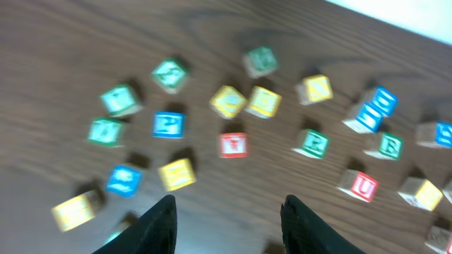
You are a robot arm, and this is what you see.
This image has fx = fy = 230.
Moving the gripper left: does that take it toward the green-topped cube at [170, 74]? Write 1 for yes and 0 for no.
1
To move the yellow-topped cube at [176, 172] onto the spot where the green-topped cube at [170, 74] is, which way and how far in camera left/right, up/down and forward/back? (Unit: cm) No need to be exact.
left by 1, up by 12, forward by 1
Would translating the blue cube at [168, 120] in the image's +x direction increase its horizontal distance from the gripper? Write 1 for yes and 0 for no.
0
